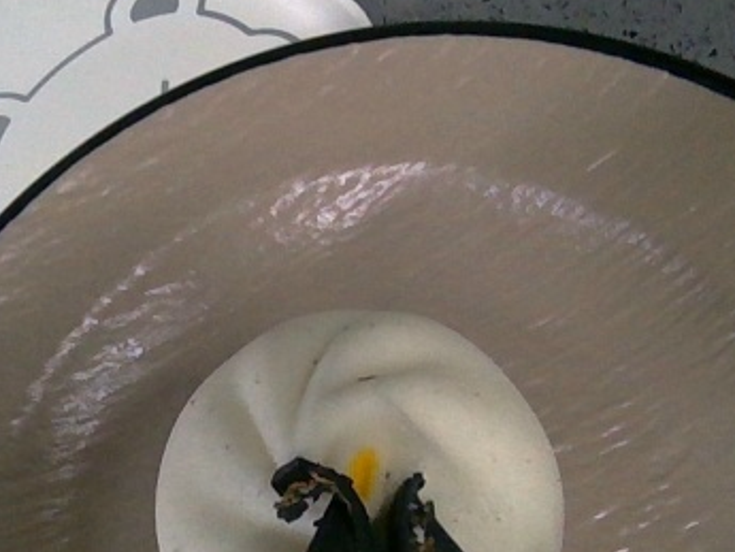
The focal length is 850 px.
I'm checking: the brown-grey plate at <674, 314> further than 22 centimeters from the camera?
no

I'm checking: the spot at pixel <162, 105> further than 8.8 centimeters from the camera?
yes

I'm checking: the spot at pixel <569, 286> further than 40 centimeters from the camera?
no

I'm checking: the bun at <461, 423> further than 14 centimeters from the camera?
no

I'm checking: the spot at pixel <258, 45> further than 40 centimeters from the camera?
no

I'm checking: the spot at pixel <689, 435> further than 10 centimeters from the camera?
yes

